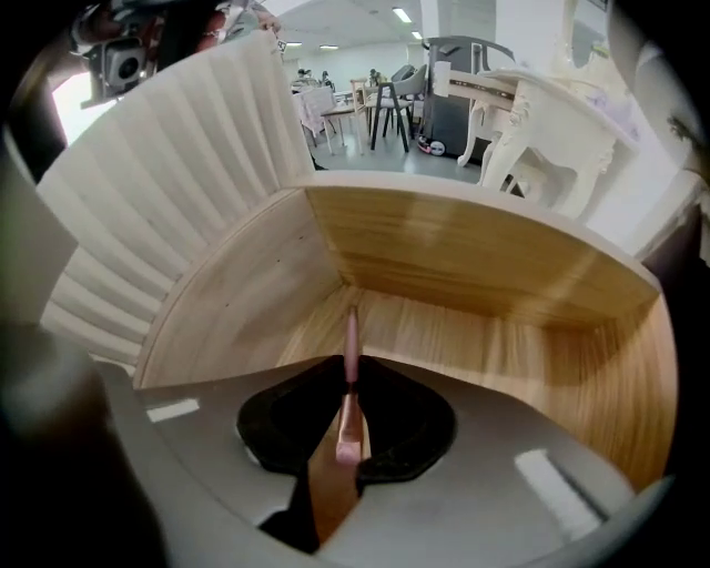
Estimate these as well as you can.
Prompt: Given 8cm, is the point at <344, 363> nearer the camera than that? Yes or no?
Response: no

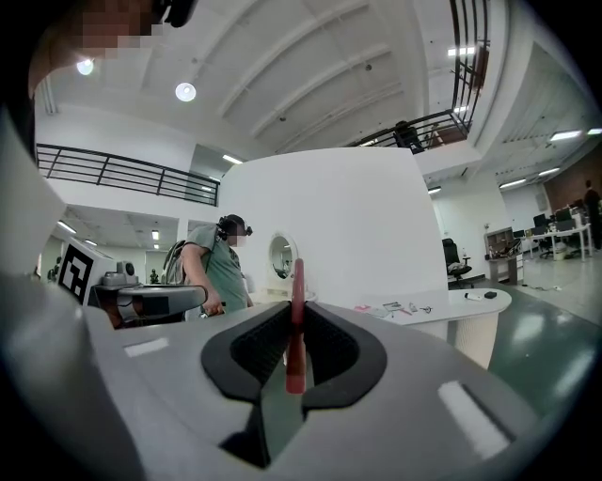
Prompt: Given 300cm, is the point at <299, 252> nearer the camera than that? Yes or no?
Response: yes

